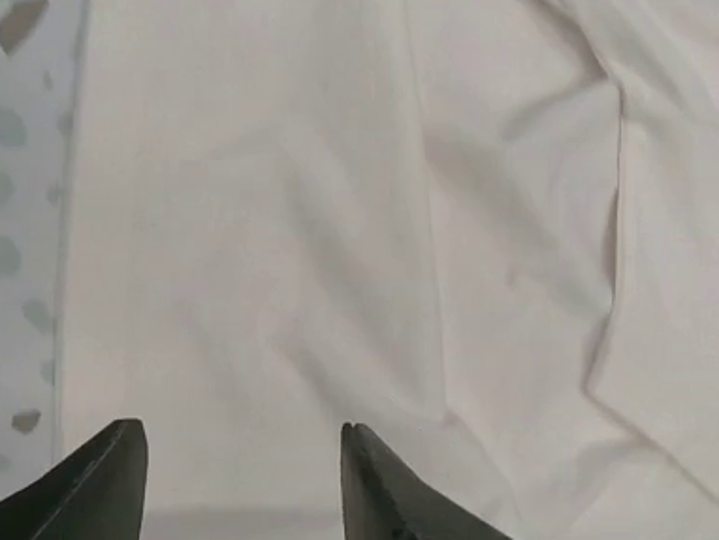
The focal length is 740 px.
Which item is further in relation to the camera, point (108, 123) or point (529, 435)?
point (529, 435)

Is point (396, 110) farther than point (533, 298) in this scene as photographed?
No

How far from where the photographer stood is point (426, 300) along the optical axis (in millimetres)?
349

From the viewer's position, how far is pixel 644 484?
40.2cm

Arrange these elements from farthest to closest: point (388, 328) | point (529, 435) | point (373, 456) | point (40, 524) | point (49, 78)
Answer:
point (529, 435), point (388, 328), point (49, 78), point (373, 456), point (40, 524)

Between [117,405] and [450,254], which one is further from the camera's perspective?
[450,254]

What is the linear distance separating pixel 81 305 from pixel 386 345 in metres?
0.137

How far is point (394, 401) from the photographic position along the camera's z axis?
1.113 ft

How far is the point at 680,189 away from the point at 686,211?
1.3 centimetres

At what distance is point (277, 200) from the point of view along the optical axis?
320 millimetres

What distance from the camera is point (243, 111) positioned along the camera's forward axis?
1.034ft

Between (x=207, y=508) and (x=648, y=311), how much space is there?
256 millimetres

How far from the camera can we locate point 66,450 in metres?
0.275

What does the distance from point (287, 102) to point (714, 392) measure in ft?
0.947

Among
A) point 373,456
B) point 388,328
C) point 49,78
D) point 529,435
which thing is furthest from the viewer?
point 529,435

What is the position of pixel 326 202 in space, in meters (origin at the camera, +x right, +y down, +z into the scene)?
(-0.015, -0.030, 0.330)

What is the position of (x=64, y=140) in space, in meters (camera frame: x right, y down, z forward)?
(-0.116, -0.051, 0.282)

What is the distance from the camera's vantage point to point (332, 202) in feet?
1.085

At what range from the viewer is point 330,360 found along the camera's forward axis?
32.6 cm

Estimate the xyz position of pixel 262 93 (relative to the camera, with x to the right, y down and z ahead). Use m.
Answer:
(-0.042, -0.076, 0.320)

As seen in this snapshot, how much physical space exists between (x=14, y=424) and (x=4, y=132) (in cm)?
11.3

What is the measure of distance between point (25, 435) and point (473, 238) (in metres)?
0.220

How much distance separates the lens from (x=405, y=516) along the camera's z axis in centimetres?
9.3
